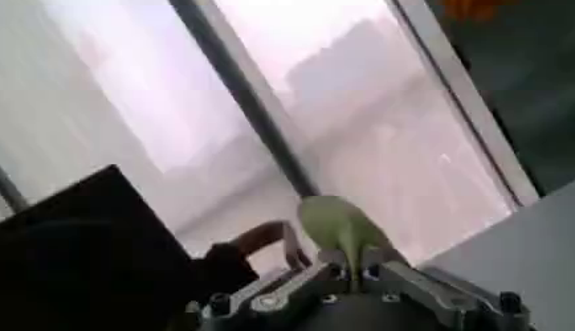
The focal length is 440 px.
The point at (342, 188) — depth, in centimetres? 184 cm.
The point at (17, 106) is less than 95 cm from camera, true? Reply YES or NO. NO.
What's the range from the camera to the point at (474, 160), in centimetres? 167 cm.
